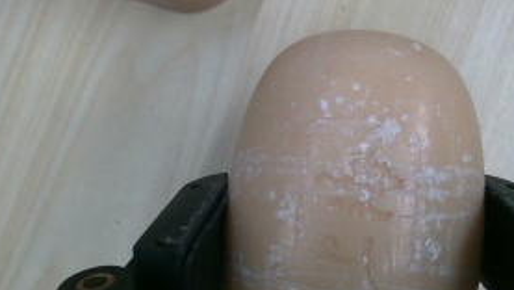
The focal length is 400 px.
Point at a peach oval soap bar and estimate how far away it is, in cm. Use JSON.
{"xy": [355, 227], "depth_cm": 7.1}
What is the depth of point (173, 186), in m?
0.135
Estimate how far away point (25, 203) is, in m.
0.136
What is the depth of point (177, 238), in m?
0.067
